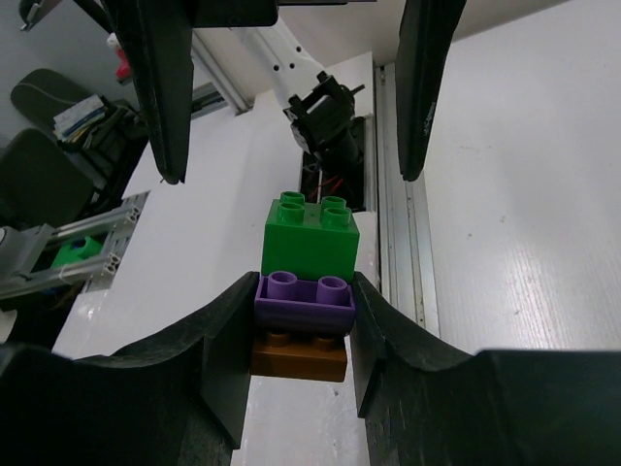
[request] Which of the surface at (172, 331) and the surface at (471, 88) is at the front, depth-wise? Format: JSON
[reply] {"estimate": "surface at (172, 331)"}
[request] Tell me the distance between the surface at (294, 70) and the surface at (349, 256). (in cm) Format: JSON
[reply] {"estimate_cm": 39.0}
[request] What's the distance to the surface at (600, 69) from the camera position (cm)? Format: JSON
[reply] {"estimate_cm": 49.5}
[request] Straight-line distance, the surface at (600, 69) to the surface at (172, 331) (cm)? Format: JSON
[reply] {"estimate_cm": 62.0}
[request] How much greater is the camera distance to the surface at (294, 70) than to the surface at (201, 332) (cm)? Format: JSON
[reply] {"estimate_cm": 37.5}
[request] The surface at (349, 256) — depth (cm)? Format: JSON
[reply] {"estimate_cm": 12.9}
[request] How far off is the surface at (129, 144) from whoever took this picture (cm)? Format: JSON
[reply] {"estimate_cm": 264.5}
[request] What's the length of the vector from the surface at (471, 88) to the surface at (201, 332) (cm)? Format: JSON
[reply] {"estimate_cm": 60.8}
